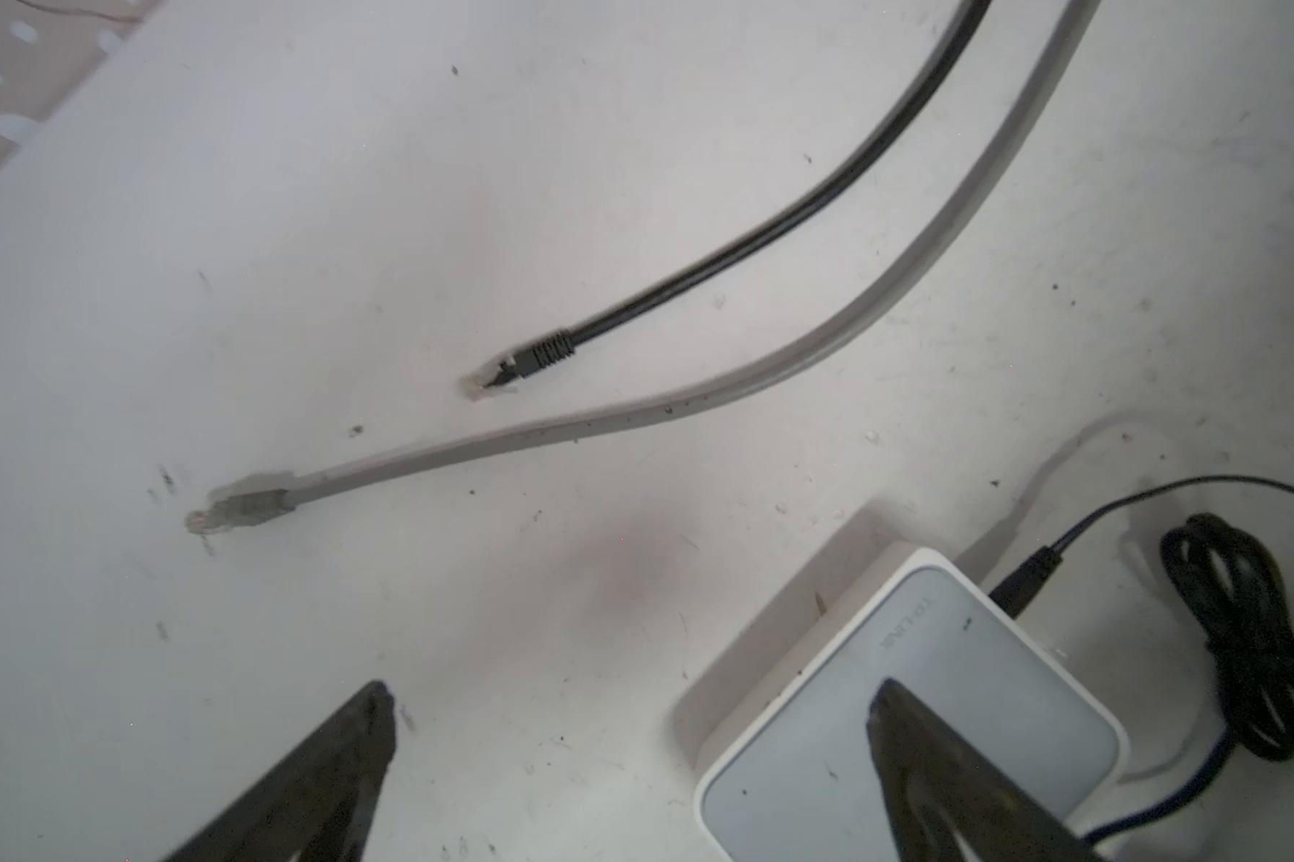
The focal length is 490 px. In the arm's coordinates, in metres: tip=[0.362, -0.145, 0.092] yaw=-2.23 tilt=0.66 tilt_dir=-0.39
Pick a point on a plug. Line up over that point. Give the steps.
Plug: pixel (236, 511)
Going straight down, the gripper lands at: (669, 617)
Error right in the image: about -0.176 m
Error up in the image: about 0.034 m
Image right, in the arm's axes = (cos(yaw), sin(yaw)) = (cos(-2.23), sin(-2.23)) = (-0.612, -0.790)
Image up, in the arm's axes = (-sin(yaw), cos(yaw)) = (0.790, -0.612)
Move = error right * image right + error up * image up = -0.176 * (-0.612, -0.790) + 0.034 * (0.790, -0.612) = (0.135, 0.118) m
Goal = tip + move = (0.362, -0.145) + (0.135, 0.118) = (0.497, -0.027) m
Distance to move = sqrt(0.135^2 + 0.118^2) = 0.179 m
Lined up before moving (within 0.02 m)? 0.179 >= 0.02, so no
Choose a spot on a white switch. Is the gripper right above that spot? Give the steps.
White switch: pixel (1002, 702)
Going straight down, the gripper lands at: (669, 617)
Error right in the image: about 0.096 m
Error up in the image: about -0.016 m
Image right, in the arm's axes = (cos(yaw), sin(yaw)) = (cos(-2.23), sin(-2.23)) = (-0.612, -0.790)
Image up, in the arm's axes = (-sin(yaw), cos(yaw)) = (0.790, -0.612)
Move = error right * image right + error up * image up = 0.096 * (-0.612, -0.790) + (-0.016) * (0.790, -0.612) = (-0.071, -0.066) m
Goal = tip + move = (0.362, -0.145) + (-0.071, -0.066) = (0.291, -0.211) m
Distance to move = sqrt((-0.071)^2 + (-0.066)^2) = 0.097 m
Lined up (within 0.02 m)? 0.097 >= 0.02, so no
